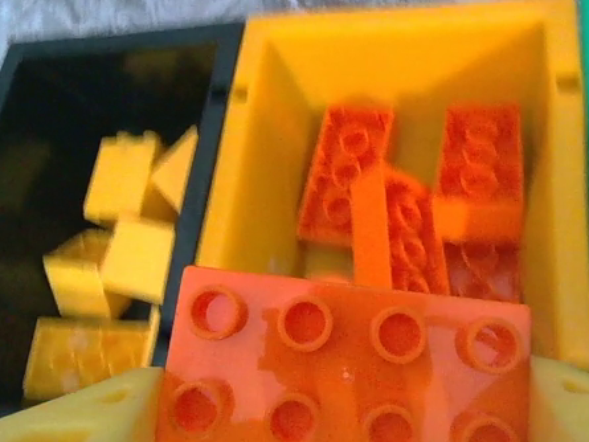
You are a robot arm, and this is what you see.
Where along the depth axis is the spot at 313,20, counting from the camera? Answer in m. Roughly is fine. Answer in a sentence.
The spot at 313,20 lies at roughly 0.19 m from the camera.

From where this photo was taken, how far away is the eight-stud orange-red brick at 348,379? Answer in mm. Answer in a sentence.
Relative to the camera, the eight-stud orange-red brick at 348,379 sits at a depth of 84 mm.

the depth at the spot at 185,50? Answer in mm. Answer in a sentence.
The camera is separated from the spot at 185,50 by 213 mm.

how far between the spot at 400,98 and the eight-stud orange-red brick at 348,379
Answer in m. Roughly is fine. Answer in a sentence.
Taking depth into account, the spot at 400,98 and the eight-stud orange-red brick at 348,379 are 0.16 m apart.

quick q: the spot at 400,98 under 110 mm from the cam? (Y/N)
N

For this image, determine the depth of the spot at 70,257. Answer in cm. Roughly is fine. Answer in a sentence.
The distance from the camera to the spot at 70,257 is 26 cm.

